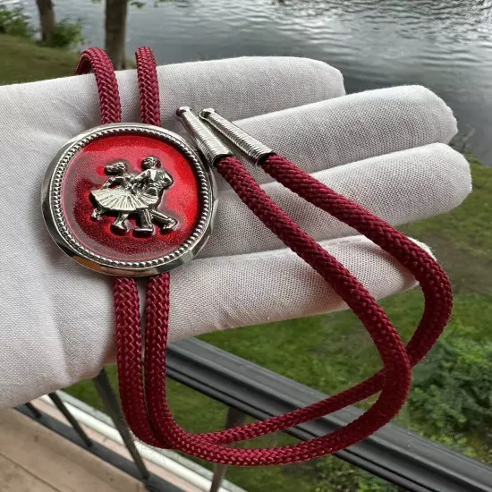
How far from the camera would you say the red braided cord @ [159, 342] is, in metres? 0.215 m
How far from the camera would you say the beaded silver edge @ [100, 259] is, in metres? 0.217 m
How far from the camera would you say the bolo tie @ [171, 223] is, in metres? 0.225 m
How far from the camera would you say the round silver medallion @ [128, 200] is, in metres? 0.223 m
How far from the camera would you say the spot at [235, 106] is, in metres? 0.255 m
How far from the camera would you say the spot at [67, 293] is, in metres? 0.220 m
